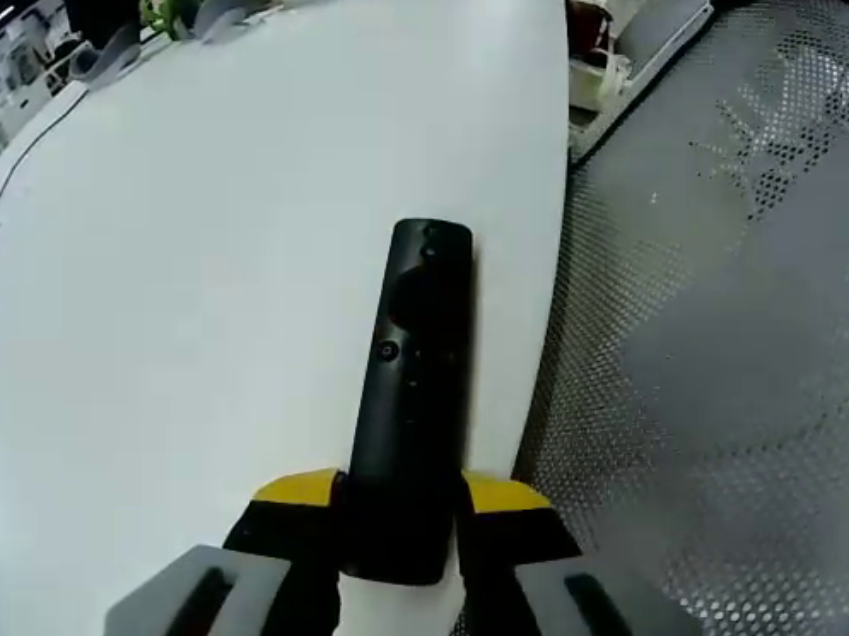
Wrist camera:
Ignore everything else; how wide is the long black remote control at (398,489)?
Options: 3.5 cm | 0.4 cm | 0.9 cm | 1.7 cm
3.5 cm
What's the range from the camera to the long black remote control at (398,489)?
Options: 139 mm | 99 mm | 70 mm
99 mm
